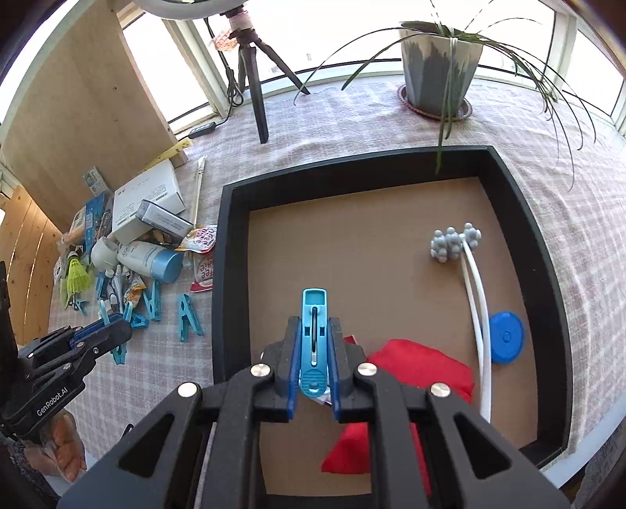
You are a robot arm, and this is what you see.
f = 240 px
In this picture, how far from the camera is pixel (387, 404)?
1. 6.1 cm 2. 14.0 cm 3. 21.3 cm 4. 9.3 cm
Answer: 1.
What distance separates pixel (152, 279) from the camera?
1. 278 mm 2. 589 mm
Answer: 1.
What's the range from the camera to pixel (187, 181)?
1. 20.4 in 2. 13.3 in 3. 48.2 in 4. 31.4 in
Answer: 2.
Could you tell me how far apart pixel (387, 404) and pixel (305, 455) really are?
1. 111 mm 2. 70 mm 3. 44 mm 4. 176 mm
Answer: 4.
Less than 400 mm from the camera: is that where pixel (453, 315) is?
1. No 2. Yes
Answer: 2.
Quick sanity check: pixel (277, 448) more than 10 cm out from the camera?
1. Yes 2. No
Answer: 1.
